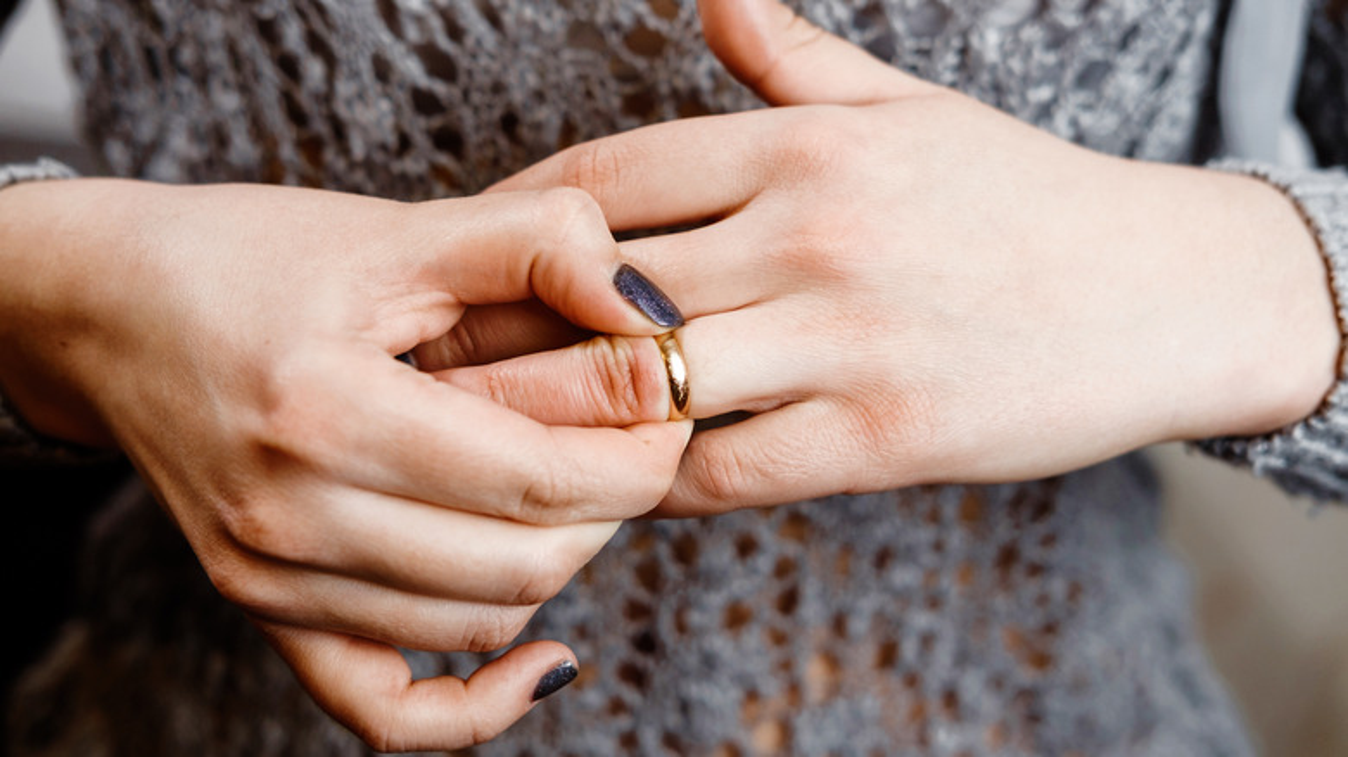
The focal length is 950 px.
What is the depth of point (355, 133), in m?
0.250
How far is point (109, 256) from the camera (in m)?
0.204
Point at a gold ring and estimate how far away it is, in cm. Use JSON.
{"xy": [674, 375], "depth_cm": 19.6}
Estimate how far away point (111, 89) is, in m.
0.285
